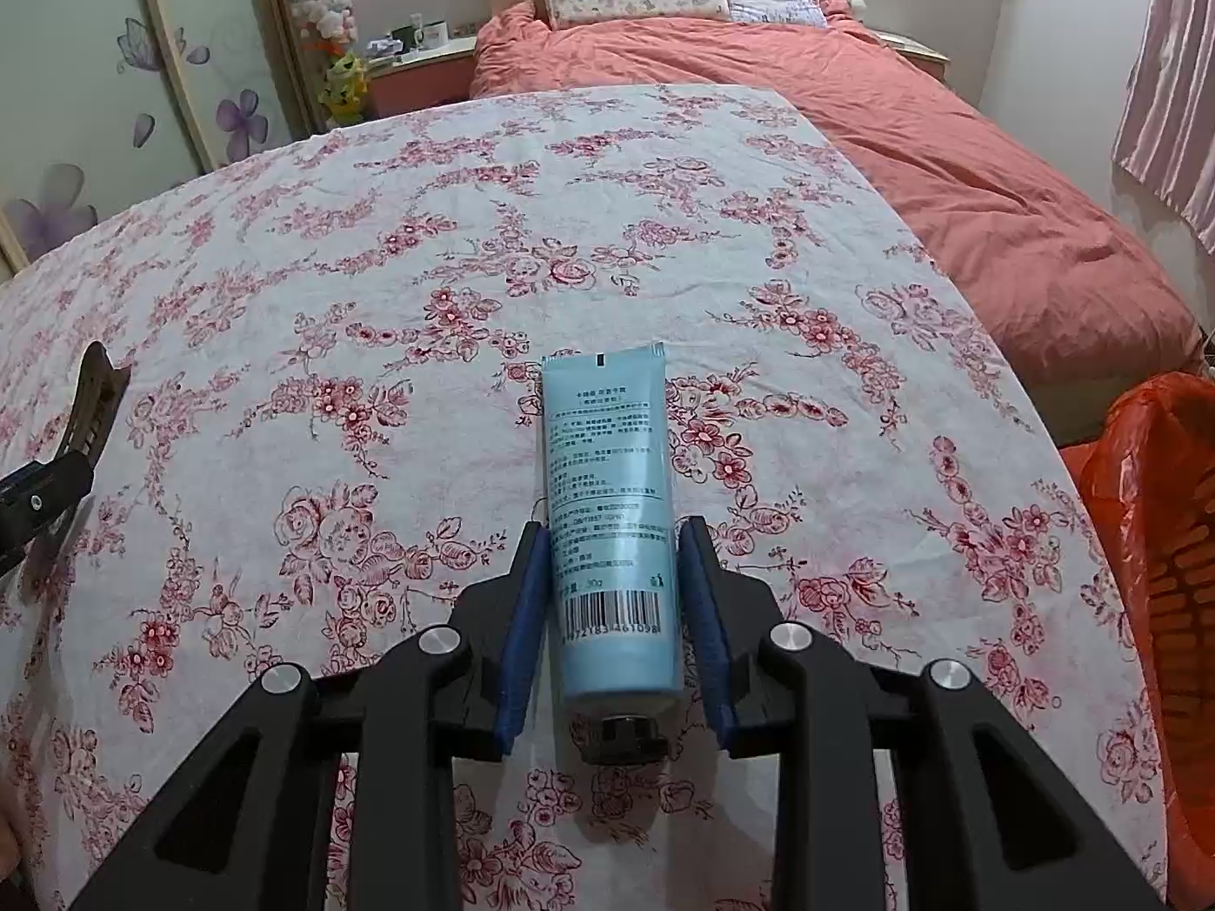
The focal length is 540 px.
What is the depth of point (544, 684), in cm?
10.7
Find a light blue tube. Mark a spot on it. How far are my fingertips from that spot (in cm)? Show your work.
Where the fingertips would meet: at (622, 556), depth ≈ 12.9 cm
Light blue tube: at (602, 404), depth ≈ 13.8 cm
Ahead = object depth - fingertip depth = 13.8 - 12.9 = 0.9 cm
Right of the fingertips ≈ -0.5 cm
Down from the fingertips ≈ -3.8 cm
Straight-line distance = √(ahead² + right² + down²) = √(0.9² + (-0.5)² + (-3.8)²) = 3.9 cm
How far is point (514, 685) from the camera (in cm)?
7.2
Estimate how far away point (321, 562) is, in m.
0.12
